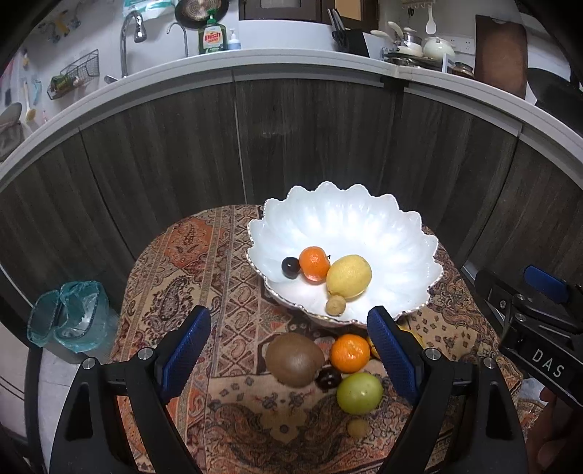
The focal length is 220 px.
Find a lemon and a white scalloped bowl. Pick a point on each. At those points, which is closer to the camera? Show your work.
Lemon: pixel (349, 277), depth: about 26.7 cm
White scalloped bowl: pixel (351, 221), depth: about 39.9 cm
Comparison: 26.7 < 39.9
Answer: lemon
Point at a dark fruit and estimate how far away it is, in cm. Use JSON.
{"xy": [290, 264], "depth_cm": 31.2}
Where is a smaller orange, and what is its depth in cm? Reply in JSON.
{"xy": [351, 349], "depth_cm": 21.8}
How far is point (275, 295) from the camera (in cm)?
23.1
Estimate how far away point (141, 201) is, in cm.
49.1
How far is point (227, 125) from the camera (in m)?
0.445
